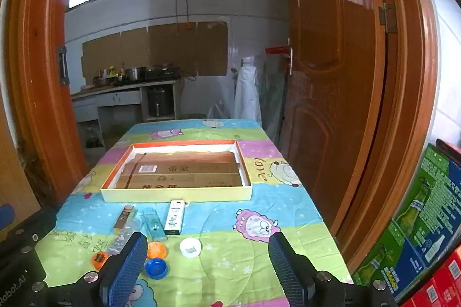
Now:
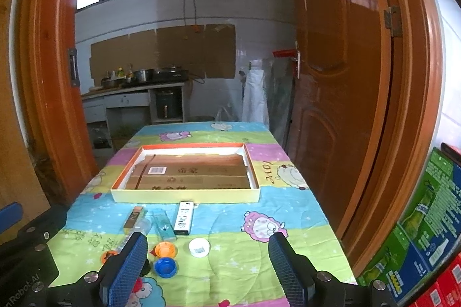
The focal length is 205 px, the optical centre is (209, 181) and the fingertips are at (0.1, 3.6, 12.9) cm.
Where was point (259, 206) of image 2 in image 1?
[251, 204]
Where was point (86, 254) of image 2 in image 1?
[76, 256]
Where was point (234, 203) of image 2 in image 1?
[226, 201]
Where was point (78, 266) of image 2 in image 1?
[69, 268]
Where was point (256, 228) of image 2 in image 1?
[249, 226]
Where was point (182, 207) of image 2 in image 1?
[172, 206]
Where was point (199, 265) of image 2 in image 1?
[191, 265]
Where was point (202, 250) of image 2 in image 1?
[193, 250]
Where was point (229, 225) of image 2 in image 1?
[220, 224]
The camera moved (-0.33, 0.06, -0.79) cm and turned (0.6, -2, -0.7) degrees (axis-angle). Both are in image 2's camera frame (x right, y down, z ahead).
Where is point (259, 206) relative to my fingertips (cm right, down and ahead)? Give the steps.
Same point in image 1: (251, 204)
Lens distortion: small
Without the rotation = (251, 204) rotated by (-0.6, 2, 0.7) degrees = (258, 207)
Shift in x = 258 - 259 = -1 px, too small to triangulate
Estimated depth ≈ 37.9 cm
Right of the camera ≈ 9.6 cm
Down from the camera ≈ 4.9 cm
From the fingertips = (right, down, depth) - fingertips = (9.6, 4.9, 37.9) - (0.1, 3.6, 12.9) = (9.5, 1.3, 25.0) cm
Would closing now pinch that exact spot? no
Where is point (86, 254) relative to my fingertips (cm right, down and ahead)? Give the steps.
Same point in image 1: (76, 256)
Lens distortion: too large to triangulate
Estimated depth ≈ 27.8 cm
Right of the camera ≈ -20.2 cm
Down from the camera ≈ 12.1 cm
From the fingertips = (right, down, depth) - fingertips = (-20.2, 12.1, 27.8) - (0.1, 3.6, 12.9) = (-20.3, 8.5, 14.9) cm
Would closing now pinch that exact spot? no
